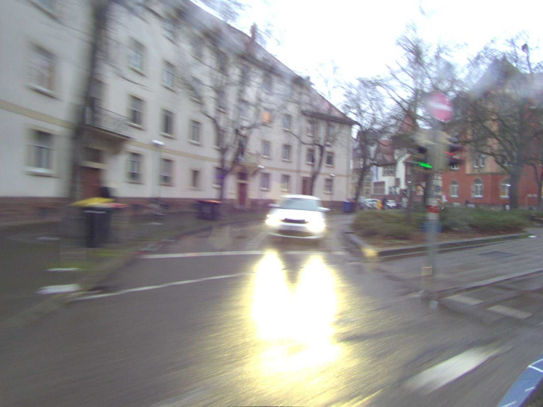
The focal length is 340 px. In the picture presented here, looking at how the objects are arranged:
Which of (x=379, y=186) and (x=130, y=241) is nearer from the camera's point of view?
(x=130, y=241)

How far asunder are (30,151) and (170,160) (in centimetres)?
976

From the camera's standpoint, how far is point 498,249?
1089 cm

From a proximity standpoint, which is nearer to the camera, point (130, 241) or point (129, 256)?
point (129, 256)

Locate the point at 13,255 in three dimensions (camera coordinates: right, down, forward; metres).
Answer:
(-5.36, 1.04, 6.95)

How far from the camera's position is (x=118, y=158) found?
694 inches

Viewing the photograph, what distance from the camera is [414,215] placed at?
17.1 m

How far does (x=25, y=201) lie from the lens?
39.6 feet

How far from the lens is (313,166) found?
3187cm

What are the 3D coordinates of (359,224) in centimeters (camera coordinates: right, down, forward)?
(396, 91, 1527)

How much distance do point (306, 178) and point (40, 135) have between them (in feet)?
90.3

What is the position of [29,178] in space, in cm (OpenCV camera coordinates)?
(-885, -87, 1224)

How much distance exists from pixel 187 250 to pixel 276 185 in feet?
80.5

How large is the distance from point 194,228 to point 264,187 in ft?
61.2

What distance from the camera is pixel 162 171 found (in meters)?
21.6

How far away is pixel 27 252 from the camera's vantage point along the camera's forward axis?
24.1 ft

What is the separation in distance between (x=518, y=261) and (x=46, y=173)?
1604 cm

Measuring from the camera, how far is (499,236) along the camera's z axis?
12555 mm

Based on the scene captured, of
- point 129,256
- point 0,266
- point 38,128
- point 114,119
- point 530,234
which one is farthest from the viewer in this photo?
point 114,119

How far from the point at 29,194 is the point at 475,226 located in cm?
1860

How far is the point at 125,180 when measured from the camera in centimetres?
1817

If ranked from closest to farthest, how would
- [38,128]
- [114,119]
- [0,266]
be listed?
[0,266]
[38,128]
[114,119]

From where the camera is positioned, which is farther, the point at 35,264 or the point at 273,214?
the point at 273,214
